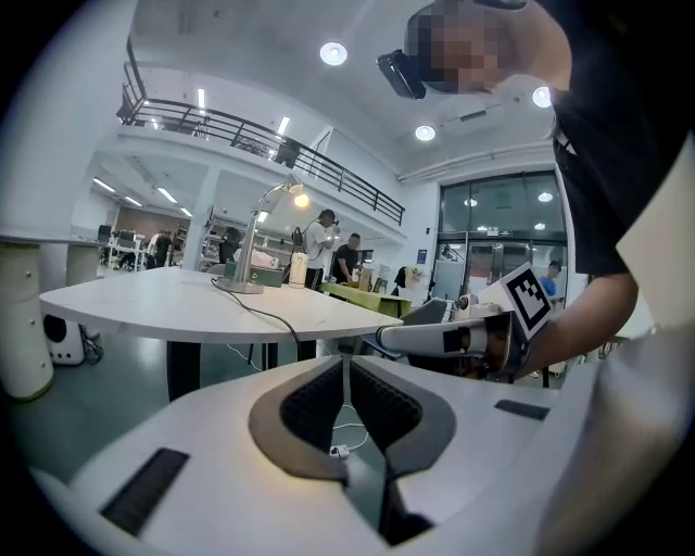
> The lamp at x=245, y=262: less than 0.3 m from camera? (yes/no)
no
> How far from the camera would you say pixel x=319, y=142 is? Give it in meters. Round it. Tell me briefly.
Roughly 4.2 m from the viewpoint.
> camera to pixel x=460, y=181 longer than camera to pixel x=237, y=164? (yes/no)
yes
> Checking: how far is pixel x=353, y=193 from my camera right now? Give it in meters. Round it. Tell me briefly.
Estimated at 4.1 m.
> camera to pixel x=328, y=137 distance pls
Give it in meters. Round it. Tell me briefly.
It's roughly 3.6 m from the lens.
